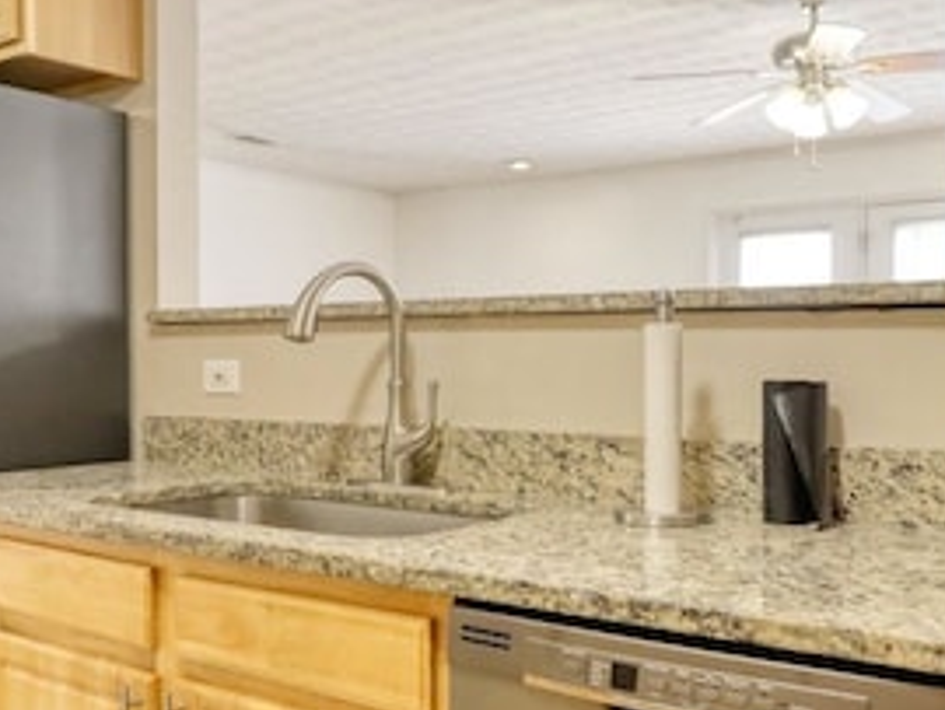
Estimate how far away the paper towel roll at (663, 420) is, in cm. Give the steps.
Opposite edges: (663, 317), (663, 522)
Physical size ≈ 29.4 cm
Size in pixels = 522 − 317 = 205 px
Focal length ≈ 1080 px
Distance = focal length × physical size ÷ size in pixels = 1080 × 29.4 ÷ 205 = 154.9 cm
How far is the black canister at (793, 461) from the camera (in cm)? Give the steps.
Opposite edges: (798, 380), (798, 525)
Physical size ≈ 20.0 cm
Size in pixels = 525 − 380 = 145 px
Distance = focal length × physical size ÷ size in pixels = 1080 × 20.0 ÷ 145 = 149.0 cm
